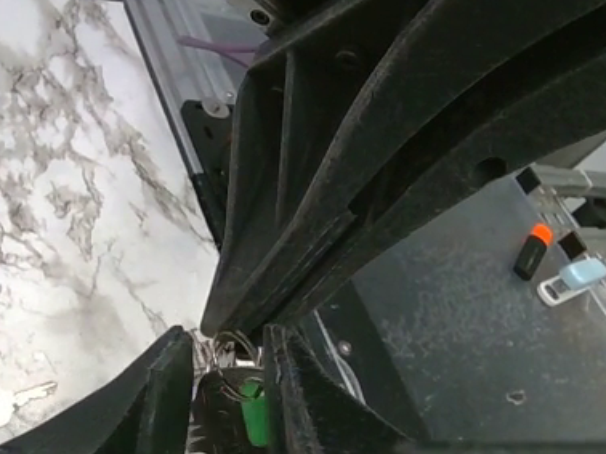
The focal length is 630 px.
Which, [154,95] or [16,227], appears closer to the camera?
[16,227]

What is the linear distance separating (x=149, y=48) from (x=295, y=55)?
0.532 meters

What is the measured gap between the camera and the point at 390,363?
1.803ft

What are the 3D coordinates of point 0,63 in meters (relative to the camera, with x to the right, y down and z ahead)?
(-0.262, -0.142, 0.533)

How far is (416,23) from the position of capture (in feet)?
0.416

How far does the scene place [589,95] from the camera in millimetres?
133

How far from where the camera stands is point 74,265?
0.447 m

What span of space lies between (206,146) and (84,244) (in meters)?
0.175

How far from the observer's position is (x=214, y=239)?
0.534 metres

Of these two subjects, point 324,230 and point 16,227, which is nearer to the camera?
point 324,230

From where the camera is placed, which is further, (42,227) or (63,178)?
(63,178)

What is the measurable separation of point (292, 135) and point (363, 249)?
35 mm

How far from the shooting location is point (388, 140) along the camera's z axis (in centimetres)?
14.1

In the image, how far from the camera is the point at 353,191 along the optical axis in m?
0.147

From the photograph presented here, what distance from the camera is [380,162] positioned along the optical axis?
14.4 centimetres

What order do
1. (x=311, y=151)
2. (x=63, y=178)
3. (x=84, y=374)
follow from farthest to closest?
(x=63, y=178), (x=84, y=374), (x=311, y=151)

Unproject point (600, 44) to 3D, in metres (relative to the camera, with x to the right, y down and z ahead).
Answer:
(0.057, -0.035, 0.127)

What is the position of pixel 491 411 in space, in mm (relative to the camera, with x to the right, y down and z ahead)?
(172, 170, 581)

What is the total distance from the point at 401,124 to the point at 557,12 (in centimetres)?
3.6

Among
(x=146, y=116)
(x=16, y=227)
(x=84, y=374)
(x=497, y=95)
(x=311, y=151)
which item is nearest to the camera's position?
(x=497, y=95)

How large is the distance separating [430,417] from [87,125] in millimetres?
387

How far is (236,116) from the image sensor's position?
0.182m

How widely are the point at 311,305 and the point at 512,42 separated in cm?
7.6
